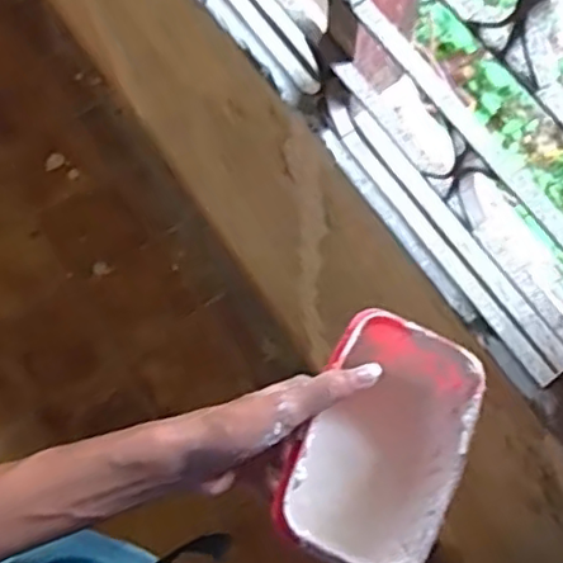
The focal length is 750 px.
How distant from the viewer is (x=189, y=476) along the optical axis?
0.462 metres

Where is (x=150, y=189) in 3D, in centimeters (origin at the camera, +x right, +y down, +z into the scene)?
(-29.6, -20.8, 169.6)

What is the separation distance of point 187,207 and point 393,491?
1245 millimetres

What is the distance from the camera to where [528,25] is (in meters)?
0.448

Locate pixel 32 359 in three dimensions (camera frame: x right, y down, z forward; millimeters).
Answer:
(-535, 167, 1627)

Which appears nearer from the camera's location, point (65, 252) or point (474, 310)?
point (474, 310)

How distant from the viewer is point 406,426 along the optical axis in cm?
52.4

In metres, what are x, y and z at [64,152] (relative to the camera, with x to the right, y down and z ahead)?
(-0.513, -0.304, 1.776)

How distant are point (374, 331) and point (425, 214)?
29.7cm

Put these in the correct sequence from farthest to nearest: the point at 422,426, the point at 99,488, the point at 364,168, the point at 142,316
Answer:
the point at 142,316
the point at 364,168
the point at 422,426
the point at 99,488

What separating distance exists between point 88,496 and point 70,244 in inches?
52.01

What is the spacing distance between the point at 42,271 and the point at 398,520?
133.9 cm

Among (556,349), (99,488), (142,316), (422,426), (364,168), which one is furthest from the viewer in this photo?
(142,316)

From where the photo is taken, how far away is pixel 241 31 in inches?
35.85

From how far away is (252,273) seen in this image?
52.06 inches

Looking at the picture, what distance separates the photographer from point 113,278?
1678 mm

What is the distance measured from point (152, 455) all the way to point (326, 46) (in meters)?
0.454

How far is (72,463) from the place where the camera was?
443 mm

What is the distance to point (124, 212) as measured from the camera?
171.3 centimetres

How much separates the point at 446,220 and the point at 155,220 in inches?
39.93

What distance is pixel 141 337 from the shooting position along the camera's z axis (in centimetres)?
163.3

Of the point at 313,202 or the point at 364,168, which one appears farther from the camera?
the point at 313,202

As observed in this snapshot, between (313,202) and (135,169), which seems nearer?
(313,202)
